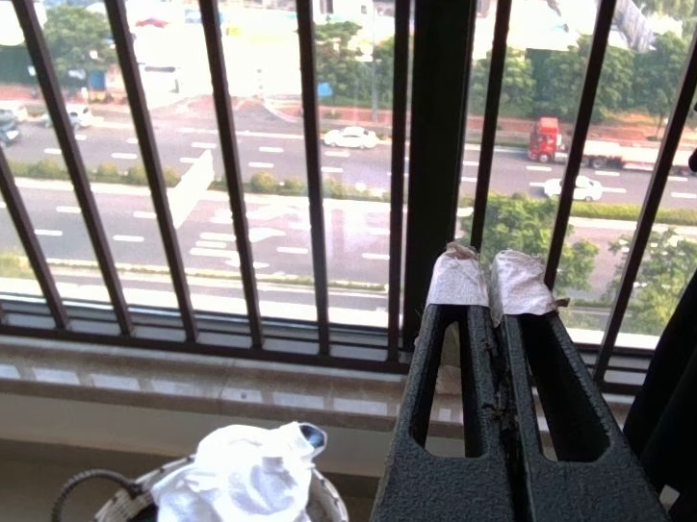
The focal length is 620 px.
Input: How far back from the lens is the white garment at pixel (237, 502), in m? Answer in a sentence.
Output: In this image, the depth of the white garment at pixel (237, 502) is roughly 0.827 metres.
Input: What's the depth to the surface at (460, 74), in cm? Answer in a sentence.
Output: The camera is separated from the surface at (460, 74) by 87.8 centimetres.
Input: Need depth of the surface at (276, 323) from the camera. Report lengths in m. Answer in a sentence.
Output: The z-distance from the camera to the surface at (276, 323) is 1.337 metres.
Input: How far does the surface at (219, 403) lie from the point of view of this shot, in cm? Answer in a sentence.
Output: The distance from the camera to the surface at (219, 403) is 131.6 centimetres.
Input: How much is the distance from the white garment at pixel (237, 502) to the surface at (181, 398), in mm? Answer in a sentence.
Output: A straight line from the white garment at pixel (237, 502) to the surface at (181, 398) would be 539 millimetres long.
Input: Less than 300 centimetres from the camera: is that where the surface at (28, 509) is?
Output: yes
